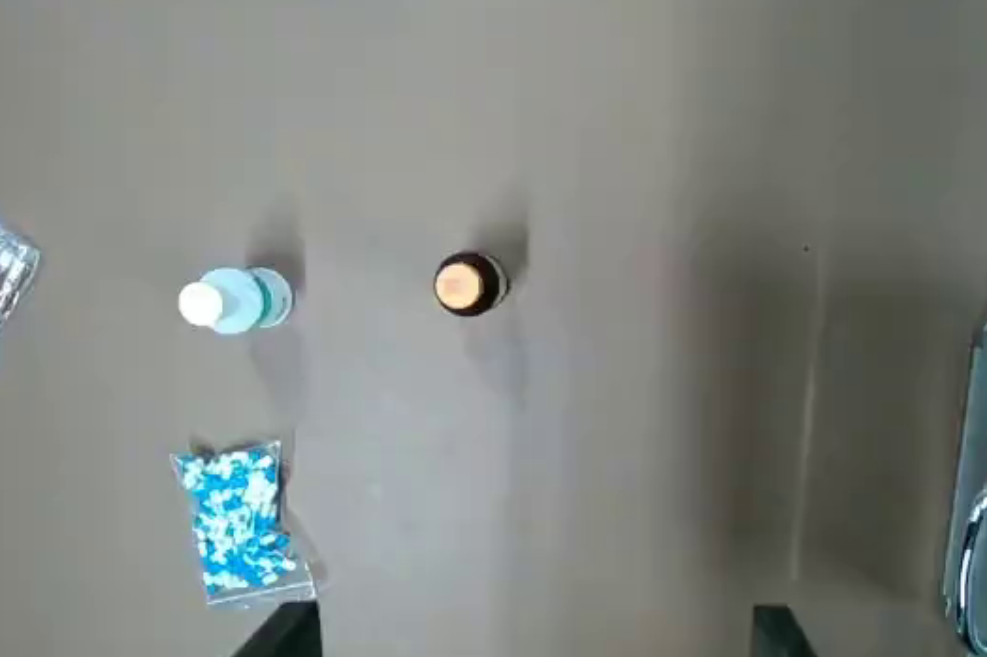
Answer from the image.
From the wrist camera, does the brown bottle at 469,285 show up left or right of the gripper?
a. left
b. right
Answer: a.
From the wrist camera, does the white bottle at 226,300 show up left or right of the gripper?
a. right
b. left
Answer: b.
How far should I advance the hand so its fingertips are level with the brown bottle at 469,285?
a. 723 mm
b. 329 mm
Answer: b.
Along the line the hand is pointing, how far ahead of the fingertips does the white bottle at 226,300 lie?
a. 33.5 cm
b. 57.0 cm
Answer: a.
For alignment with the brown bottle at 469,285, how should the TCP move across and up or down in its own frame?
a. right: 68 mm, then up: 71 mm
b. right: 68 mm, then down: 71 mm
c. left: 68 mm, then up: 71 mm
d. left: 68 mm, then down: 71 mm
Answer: c.
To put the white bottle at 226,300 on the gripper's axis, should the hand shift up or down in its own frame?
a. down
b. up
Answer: b.
